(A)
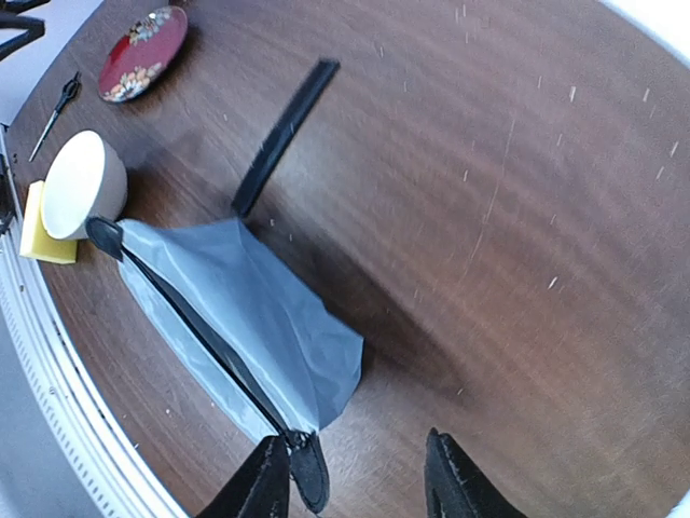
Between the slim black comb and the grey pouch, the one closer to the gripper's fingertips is the grey pouch.
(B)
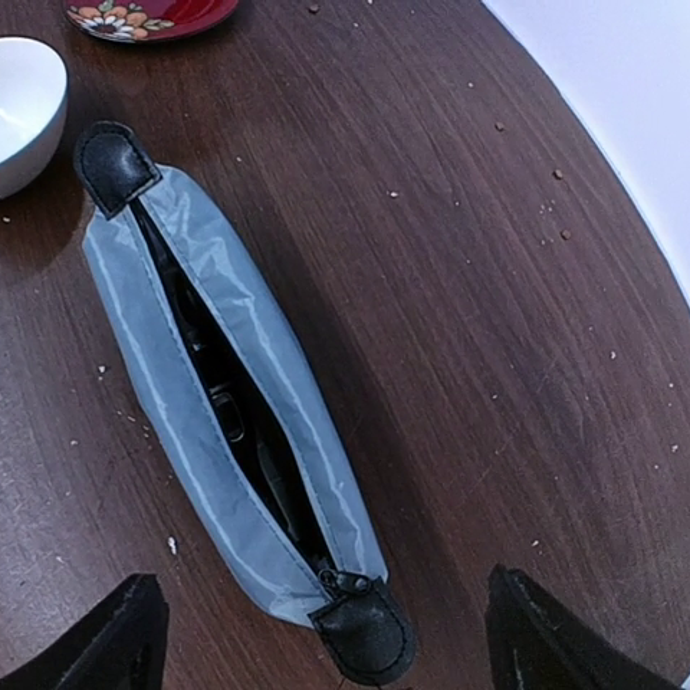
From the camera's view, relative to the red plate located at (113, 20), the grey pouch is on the right.
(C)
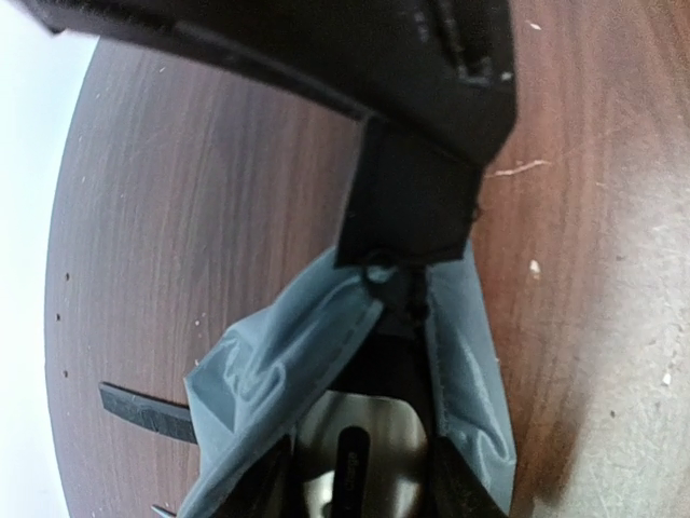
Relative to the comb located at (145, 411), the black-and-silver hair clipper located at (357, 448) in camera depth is closer.
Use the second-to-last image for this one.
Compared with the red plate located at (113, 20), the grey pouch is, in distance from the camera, closer.
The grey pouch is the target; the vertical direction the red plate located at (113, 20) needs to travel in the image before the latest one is down.
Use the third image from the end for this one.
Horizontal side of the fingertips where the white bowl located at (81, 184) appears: left
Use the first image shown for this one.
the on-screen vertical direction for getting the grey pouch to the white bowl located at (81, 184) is up
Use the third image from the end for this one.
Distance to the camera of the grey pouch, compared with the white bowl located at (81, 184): closer.
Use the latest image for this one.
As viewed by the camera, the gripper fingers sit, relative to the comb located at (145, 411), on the right.
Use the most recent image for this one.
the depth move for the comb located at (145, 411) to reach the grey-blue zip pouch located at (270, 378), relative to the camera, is closer
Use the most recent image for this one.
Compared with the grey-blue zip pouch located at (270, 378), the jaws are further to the right in the image.
